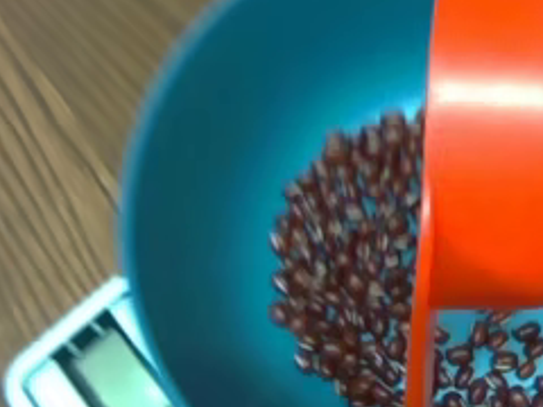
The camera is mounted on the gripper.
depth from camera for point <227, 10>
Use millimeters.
205 millimeters.

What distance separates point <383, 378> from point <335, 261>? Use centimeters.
Estimated: 4.0 centimeters.

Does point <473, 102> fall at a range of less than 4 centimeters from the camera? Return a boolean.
False

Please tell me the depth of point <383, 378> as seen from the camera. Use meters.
0.215 meters, roughly.

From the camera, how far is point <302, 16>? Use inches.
8.7 inches from the camera.

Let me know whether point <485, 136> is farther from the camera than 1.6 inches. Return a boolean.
True

